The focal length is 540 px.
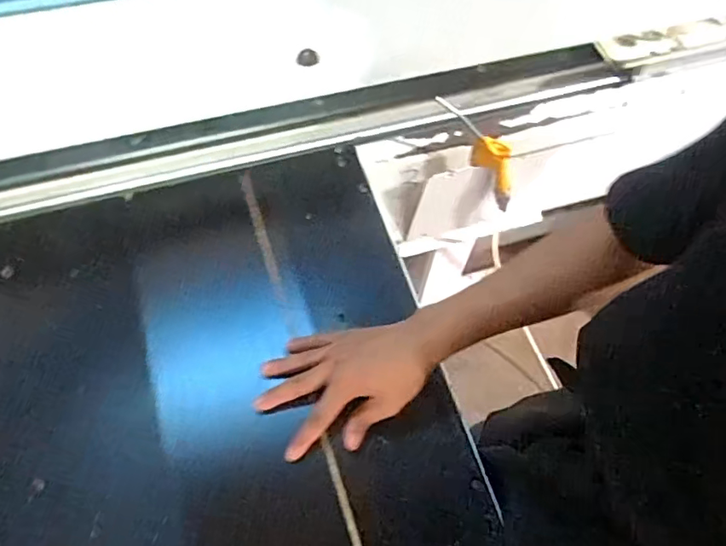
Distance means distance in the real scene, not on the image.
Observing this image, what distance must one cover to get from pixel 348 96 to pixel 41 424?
0.487 m

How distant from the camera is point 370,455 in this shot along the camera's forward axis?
547mm

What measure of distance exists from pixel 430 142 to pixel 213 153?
29.8 cm

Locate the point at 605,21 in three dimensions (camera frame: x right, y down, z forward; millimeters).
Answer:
(288, -298, 642)

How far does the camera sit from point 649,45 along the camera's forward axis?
78.2cm

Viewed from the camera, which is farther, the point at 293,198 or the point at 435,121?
the point at 435,121

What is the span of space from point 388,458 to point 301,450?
0.294 ft

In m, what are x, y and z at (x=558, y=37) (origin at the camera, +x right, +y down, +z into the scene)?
(0.230, -0.276, 0.636)

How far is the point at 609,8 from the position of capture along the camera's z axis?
62.8cm

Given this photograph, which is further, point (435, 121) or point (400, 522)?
point (435, 121)

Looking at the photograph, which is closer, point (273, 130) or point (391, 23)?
point (391, 23)

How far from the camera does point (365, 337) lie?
0.552 meters

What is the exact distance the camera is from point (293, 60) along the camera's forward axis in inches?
21.89

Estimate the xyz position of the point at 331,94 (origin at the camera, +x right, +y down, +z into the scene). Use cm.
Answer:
(-3.6, -20.1, 60.7)

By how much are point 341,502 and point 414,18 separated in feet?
1.618

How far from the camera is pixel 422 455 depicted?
1.801 ft

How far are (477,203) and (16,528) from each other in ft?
2.404

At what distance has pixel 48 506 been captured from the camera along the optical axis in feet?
1.697

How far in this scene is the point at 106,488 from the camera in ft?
1.759

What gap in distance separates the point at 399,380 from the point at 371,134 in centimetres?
39.3

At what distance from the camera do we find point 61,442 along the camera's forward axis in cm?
55.6

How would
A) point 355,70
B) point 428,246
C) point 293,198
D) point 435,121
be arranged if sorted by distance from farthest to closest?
point 428,246 → point 435,121 → point 293,198 → point 355,70

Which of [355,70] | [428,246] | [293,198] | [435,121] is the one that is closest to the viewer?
[355,70]
